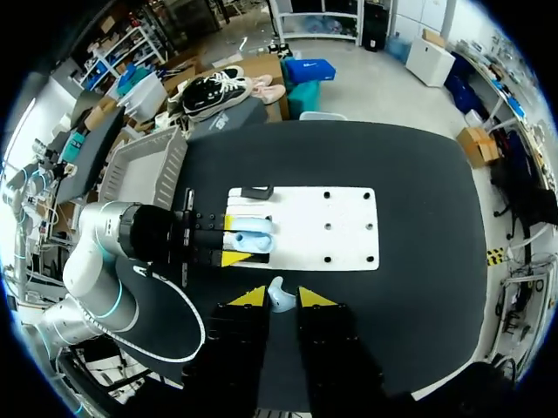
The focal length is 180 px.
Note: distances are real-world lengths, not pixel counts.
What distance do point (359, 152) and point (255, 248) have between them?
1.053 feet

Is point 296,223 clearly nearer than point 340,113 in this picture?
Yes

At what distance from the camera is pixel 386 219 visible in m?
0.326

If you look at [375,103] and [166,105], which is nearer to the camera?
[166,105]

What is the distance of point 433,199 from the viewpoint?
0.319m

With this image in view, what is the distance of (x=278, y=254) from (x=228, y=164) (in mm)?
241

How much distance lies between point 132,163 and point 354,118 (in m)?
1.528

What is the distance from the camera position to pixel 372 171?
0.356 meters

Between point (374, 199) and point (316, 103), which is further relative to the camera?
point (316, 103)

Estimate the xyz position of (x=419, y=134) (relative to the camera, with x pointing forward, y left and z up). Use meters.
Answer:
(0.364, -0.378, 0.233)

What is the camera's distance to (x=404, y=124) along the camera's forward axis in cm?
121.6

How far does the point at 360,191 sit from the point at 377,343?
31.6cm

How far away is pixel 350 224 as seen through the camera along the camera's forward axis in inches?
12.89

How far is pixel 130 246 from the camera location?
5.82 inches

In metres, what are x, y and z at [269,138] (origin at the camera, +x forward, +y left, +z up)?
(0.411, 0.031, 0.192)

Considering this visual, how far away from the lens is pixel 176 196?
0.409m

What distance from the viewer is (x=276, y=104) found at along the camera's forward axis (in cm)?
87.5

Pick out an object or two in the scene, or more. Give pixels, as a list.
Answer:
- small pale blue earbud [276,294]
